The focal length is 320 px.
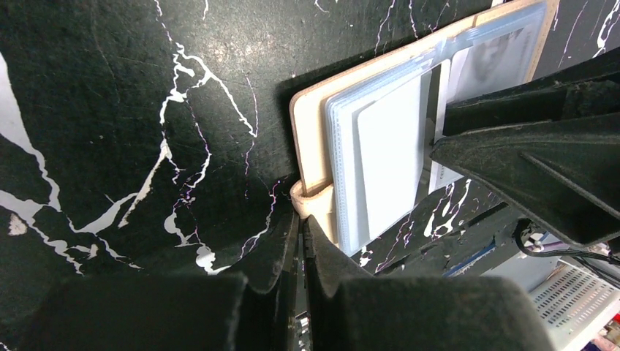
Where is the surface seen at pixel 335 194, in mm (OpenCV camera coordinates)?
(14, 7, 138)

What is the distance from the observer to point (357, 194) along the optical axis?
0.145 m

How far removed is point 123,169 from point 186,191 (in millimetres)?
23

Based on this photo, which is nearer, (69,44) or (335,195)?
(69,44)

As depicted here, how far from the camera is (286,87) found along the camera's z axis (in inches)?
4.56

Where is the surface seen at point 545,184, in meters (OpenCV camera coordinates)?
(0.105, 0.003, 0.136)

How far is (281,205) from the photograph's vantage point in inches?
5.80

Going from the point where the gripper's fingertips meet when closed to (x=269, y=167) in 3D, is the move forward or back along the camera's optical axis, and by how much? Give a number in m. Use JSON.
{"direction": "back", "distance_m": 0.018}

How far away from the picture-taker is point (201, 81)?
9.9cm

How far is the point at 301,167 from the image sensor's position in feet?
0.417

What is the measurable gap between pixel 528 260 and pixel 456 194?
374 mm

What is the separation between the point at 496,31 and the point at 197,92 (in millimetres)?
146

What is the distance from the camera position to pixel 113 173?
10.0 centimetres

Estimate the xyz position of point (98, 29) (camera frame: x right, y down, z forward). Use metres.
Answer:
(-0.052, -0.038, 0.079)

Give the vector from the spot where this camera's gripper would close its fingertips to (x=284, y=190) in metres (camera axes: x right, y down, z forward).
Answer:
(-0.006, -0.012, -0.006)

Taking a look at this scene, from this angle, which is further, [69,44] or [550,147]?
[550,147]

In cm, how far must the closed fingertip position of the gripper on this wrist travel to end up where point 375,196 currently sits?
3.9

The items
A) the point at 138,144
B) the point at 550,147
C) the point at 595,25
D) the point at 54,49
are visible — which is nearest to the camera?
the point at 54,49

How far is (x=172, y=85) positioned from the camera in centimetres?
9.5

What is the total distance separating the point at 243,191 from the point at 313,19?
0.231 feet

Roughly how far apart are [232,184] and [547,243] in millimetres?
427

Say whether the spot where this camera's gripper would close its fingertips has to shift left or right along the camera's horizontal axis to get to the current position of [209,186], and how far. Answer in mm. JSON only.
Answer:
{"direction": "left", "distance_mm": 34}

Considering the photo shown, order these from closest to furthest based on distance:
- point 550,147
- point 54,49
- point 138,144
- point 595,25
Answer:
point 54,49, point 138,144, point 550,147, point 595,25

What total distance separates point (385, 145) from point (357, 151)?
0.057ft

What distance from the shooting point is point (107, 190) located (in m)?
0.102

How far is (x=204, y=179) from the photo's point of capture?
4.68 inches
